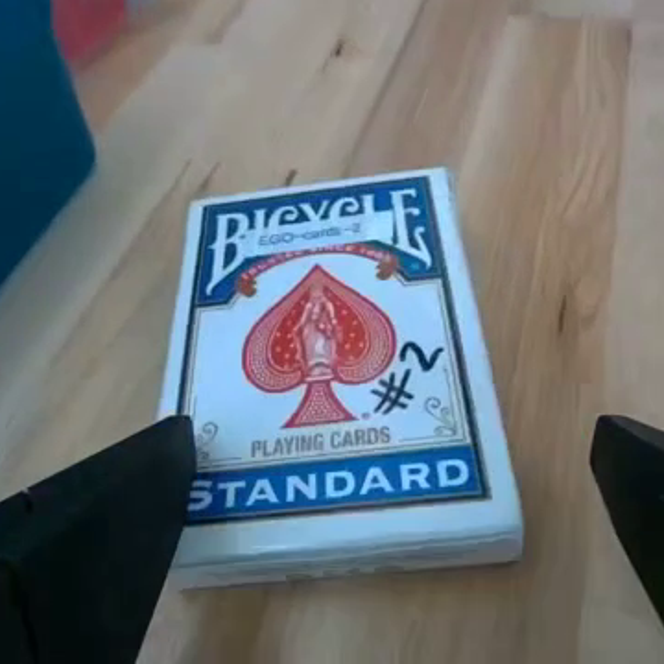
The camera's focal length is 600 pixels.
the Bicycle card box at column 331, row 369 distance from fingertips ... 2.0 cm
